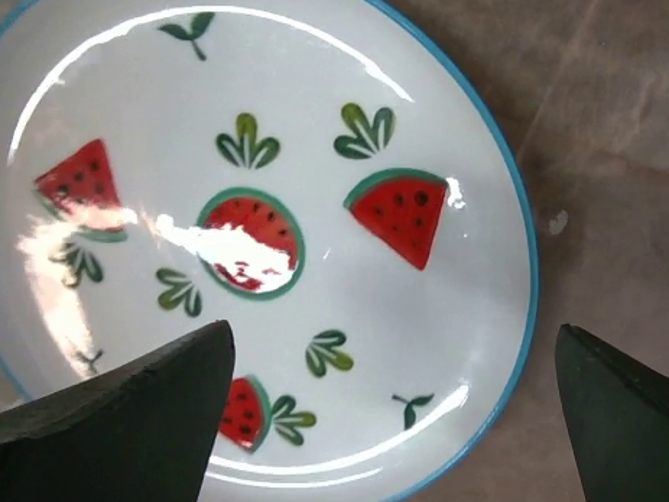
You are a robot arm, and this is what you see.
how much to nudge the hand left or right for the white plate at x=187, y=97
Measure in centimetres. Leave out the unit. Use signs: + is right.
-6.8
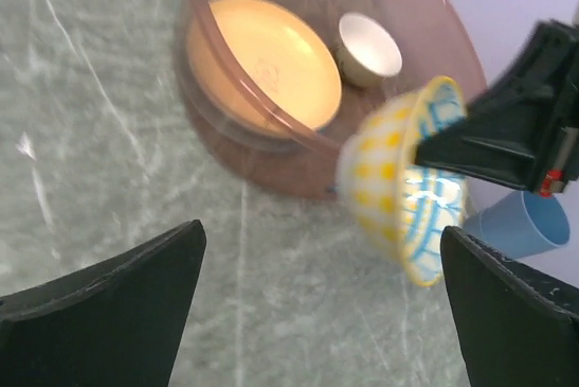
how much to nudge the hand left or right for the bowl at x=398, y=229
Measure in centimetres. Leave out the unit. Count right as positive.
3.6
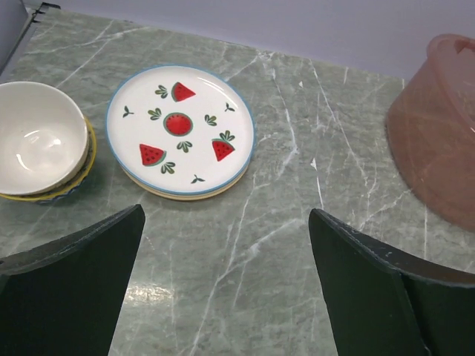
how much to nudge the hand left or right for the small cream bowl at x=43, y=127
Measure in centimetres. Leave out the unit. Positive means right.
-22.0
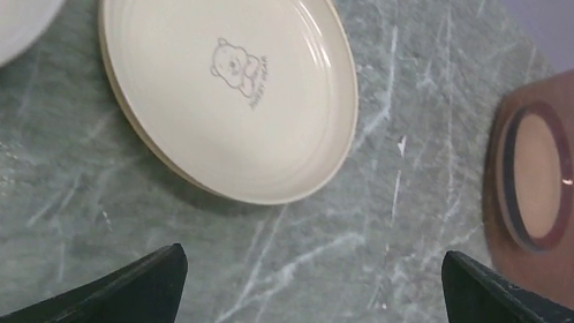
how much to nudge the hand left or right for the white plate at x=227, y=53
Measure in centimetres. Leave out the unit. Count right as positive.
-6.7
